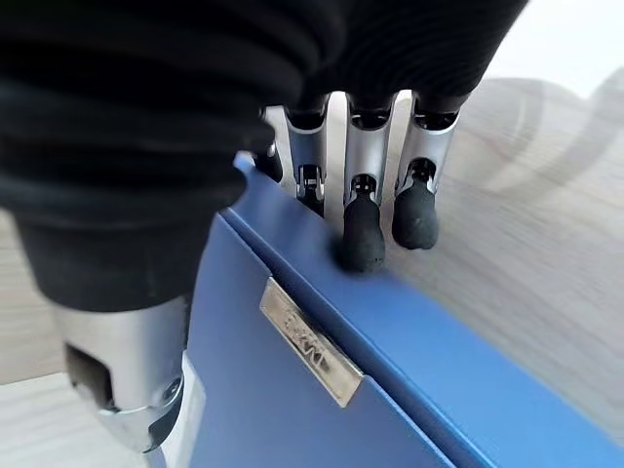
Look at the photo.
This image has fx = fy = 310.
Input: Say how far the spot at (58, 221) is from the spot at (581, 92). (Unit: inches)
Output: 7 inches or so.
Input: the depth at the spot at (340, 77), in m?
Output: Estimated at 0.07 meters.
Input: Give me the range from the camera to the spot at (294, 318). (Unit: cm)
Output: The camera is 11 centimeters from the spot at (294, 318).
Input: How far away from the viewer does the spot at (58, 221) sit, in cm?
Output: About 5 centimeters.
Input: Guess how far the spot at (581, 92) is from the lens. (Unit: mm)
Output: Depth: 120 millimeters.
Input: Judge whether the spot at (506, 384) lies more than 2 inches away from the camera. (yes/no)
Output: Yes
